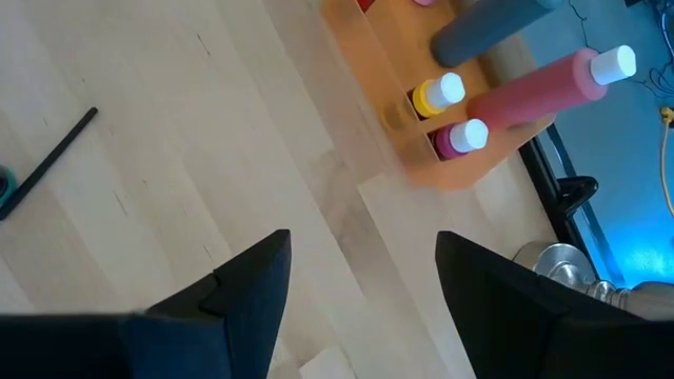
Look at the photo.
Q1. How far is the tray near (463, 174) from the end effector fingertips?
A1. About 11.9 inches straight-line.

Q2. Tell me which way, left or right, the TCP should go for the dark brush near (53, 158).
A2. The answer is left.

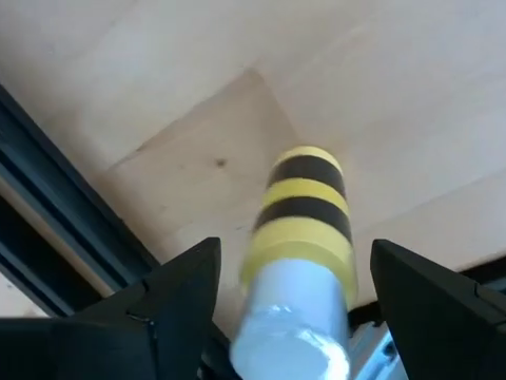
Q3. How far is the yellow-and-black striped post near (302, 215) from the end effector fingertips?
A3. About 0.7 inches straight-line.

